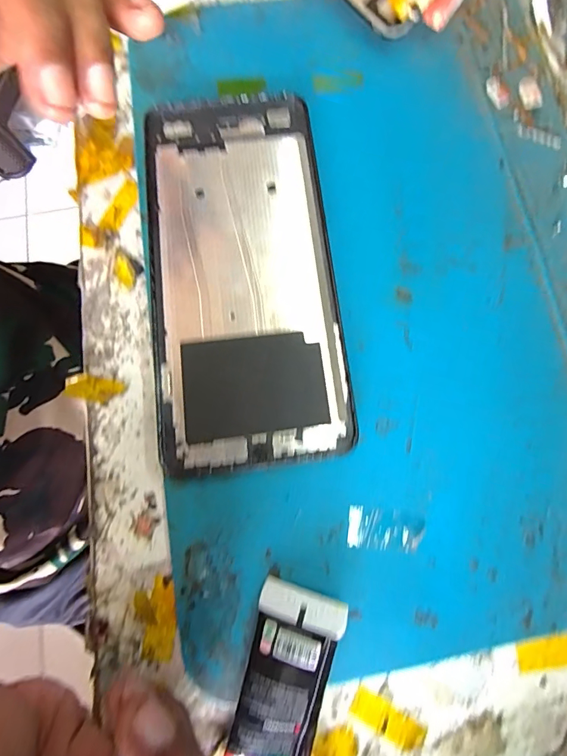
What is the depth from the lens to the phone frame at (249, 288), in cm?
17.2
